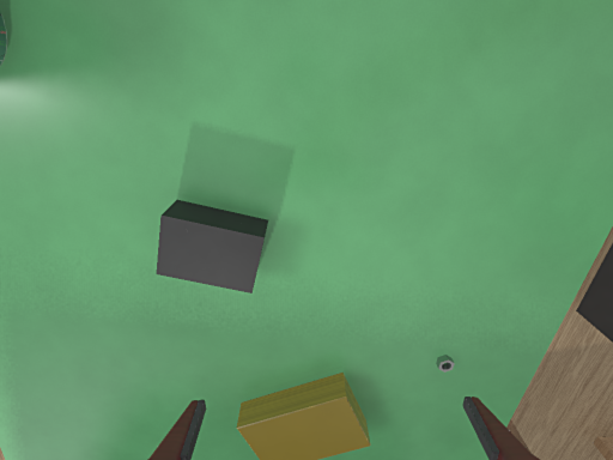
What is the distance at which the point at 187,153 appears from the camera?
9.10 inches

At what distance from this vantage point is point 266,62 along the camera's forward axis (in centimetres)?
20.9

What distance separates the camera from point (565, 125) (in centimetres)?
22.6

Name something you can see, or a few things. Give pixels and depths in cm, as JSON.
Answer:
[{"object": "box", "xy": [304, 422], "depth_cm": 30.2}, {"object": "nut", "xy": [447, 362], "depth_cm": 30.3}, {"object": "block", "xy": [210, 246], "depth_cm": 22.6}]

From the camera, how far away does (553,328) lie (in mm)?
297

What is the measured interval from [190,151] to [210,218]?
47mm

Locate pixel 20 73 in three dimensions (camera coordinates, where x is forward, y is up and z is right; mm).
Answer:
(210, 96, -176)

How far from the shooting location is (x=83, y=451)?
14.10 inches

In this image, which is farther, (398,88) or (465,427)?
(465,427)

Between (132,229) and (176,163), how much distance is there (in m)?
0.064

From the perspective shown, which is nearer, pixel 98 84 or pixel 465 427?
pixel 98 84

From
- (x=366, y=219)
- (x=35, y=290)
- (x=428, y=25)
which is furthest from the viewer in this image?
(x=35, y=290)

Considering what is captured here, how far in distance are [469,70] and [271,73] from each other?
0.405 feet

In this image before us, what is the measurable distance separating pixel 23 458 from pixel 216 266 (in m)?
0.348

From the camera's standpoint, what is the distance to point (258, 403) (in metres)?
0.321

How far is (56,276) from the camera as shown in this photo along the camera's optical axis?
270 mm

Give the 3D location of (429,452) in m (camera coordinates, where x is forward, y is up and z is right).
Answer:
(0.365, -0.238, 0.131)

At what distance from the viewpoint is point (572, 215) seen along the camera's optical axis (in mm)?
252
